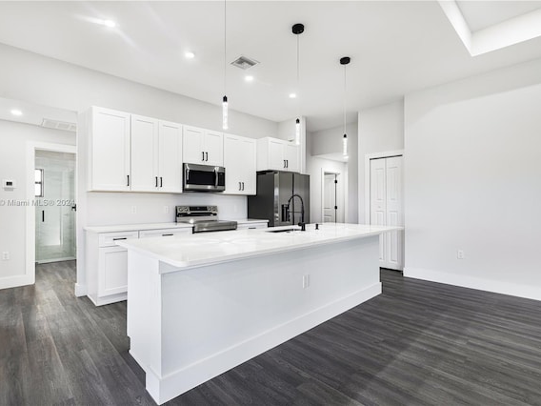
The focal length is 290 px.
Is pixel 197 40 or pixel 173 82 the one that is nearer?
pixel 197 40

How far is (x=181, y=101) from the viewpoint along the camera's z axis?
471 centimetres

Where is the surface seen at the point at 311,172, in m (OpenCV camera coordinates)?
(1.00, -0.74, 7.23)

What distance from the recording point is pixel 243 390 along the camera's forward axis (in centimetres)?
188

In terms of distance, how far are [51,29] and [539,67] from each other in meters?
5.63

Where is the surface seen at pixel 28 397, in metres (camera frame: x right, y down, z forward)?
(-1.50, 1.21, 1.74)

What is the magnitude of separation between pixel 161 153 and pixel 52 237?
11.7 feet

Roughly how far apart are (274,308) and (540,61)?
4420 millimetres

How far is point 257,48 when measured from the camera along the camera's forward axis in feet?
11.0

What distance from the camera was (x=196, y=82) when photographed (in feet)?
13.8

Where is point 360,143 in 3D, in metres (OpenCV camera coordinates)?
(1.73, -1.15, 5.73)

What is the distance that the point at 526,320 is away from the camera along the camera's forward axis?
3156mm

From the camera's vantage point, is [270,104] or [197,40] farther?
[270,104]

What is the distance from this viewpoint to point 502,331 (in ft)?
9.49

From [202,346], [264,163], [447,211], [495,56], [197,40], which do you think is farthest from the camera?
[264,163]

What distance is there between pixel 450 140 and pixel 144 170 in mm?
4464

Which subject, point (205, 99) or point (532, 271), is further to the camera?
point (205, 99)

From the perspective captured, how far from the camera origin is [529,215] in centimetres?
385

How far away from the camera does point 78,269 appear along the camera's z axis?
12.1 ft

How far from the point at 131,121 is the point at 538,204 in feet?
17.3

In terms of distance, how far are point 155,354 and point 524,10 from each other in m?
4.85

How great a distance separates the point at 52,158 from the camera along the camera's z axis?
561 centimetres

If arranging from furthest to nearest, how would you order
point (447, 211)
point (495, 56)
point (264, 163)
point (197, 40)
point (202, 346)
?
point (264, 163), point (447, 211), point (495, 56), point (197, 40), point (202, 346)
